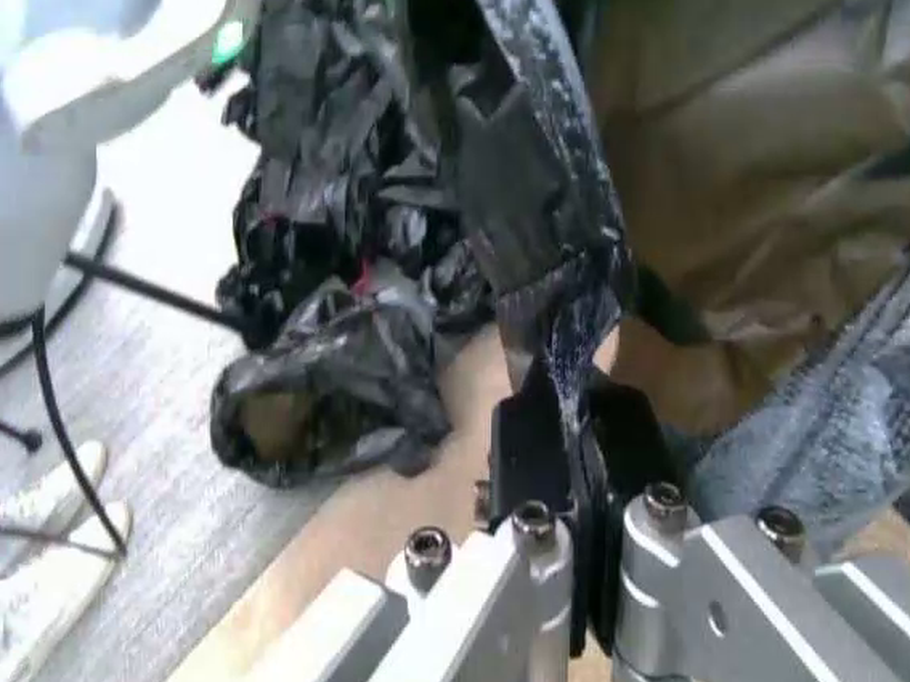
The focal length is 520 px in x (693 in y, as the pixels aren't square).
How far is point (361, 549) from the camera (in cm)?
71.5
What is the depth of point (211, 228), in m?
1.34
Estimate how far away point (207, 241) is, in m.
1.31
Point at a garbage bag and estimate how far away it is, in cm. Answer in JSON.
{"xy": [302, 418], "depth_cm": 83.9}
